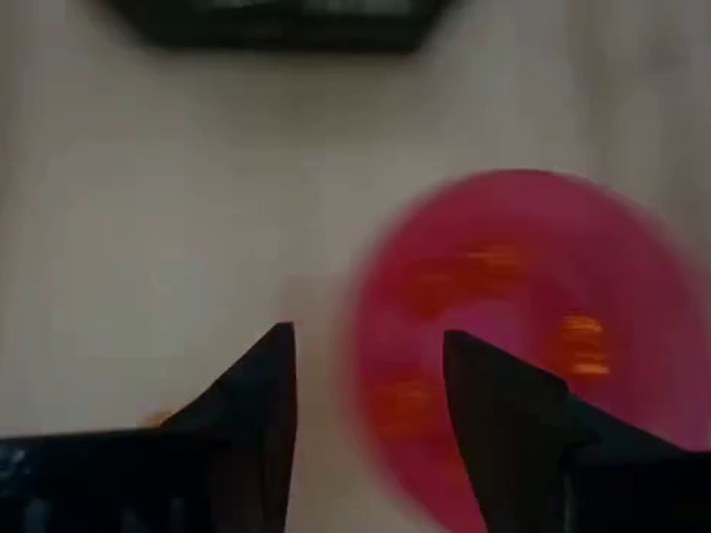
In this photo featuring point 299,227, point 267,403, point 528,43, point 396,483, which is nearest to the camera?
point 267,403

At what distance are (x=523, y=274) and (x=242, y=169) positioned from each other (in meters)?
0.12

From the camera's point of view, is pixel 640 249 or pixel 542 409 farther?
pixel 640 249

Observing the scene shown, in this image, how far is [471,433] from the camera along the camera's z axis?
9.0cm

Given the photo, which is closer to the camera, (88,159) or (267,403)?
(267,403)

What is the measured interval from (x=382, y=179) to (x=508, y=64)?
8.1 cm

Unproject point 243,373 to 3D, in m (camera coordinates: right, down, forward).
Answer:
(-0.018, 0.018, 0.079)

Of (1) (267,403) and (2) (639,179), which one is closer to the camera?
(1) (267,403)

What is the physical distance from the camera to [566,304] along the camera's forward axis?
19.0cm

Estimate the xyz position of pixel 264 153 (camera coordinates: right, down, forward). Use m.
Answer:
(-0.038, -0.047, 0.201)

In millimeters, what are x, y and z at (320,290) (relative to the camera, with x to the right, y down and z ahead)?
(-14, 10, 189)

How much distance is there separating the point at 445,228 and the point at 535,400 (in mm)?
128

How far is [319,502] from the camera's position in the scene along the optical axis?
0.17 m

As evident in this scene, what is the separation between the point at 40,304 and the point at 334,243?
116 millimetres

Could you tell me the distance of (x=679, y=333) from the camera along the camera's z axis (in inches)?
7.49

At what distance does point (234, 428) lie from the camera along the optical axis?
6.3cm

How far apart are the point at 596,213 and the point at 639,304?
40 millimetres

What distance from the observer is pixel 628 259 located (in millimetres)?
194

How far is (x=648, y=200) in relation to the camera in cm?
20.4

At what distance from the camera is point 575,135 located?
0.687 ft

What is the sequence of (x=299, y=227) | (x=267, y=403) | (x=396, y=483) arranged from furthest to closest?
(x=299, y=227) → (x=396, y=483) → (x=267, y=403)

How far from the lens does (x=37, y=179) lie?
194 millimetres

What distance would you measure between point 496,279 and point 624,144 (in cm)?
8.7
